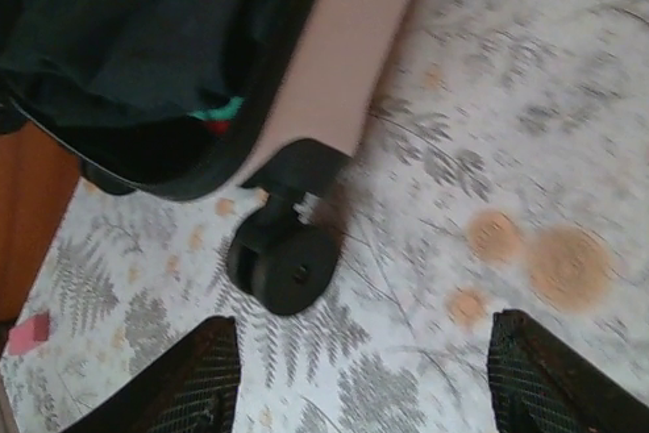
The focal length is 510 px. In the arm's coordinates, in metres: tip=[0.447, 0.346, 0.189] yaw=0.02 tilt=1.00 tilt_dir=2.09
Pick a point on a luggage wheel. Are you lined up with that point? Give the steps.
Luggage wheel: at (285, 265)
Where the gripper would land if lowered vertically: (597, 344)
Error right in the picture ~ -0.149 m
Error up in the picture ~ 0.047 m
Picture right, in the arm's axes = (cos(yaw), sin(yaw)) = (cos(0.02), sin(0.02)) = (1.000, 0.020)
Picture up, in the arm's axes = (-sin(yaw), cos(yaw)) = (-0.020, 1.000)
Move = error right * picture right + error up * picture up = -0.149 * (1.000, 0.020) + 0.047 * (-0.020, 1.000) = (-0.150, 0.044) m
New position = tip + move = (0.447, 0.346) + (-0.150, 0.044) = (0.297, 0.390) m
Length of the move = sqrt((-0.150)**2 + 0.044**2) = 0.156 m
Lined up (within 0.02 m)? 0.156 >= 0.02, so no
